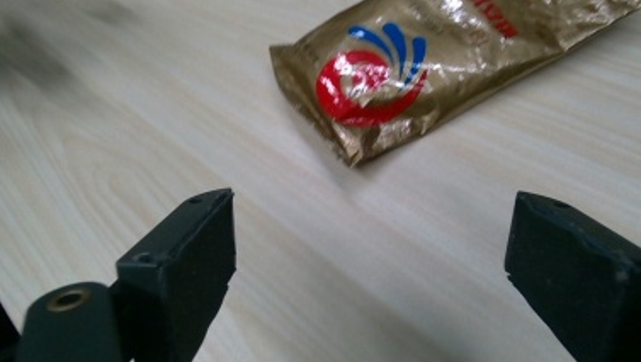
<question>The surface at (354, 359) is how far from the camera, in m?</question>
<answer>0.132m</answer>
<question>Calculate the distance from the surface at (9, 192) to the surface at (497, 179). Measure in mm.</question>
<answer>255mm</answer>
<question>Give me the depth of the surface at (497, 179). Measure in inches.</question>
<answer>6.1in</answer>
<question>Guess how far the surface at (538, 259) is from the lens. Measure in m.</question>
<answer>0.081m</answer>
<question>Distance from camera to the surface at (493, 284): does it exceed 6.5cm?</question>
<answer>yes</answer>
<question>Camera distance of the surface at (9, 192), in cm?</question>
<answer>21.1cm</answer>
